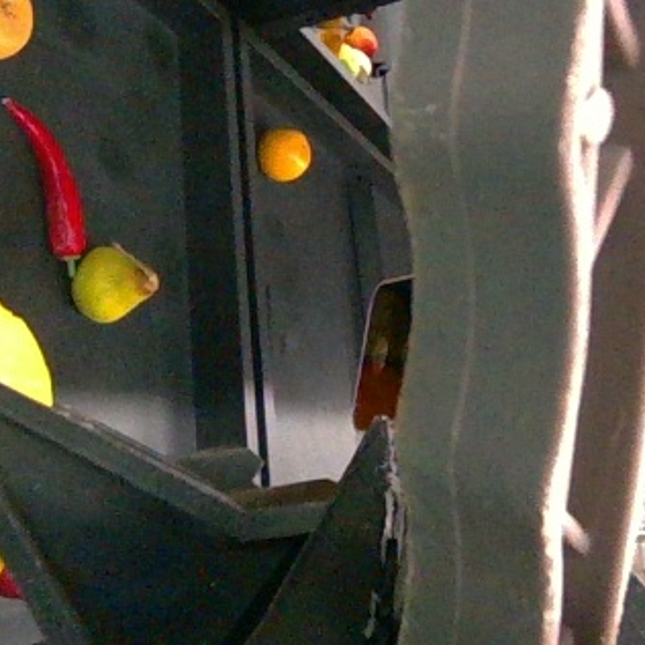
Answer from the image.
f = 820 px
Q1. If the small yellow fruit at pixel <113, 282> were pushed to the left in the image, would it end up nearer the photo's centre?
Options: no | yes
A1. no

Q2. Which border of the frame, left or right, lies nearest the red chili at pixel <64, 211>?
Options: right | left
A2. left

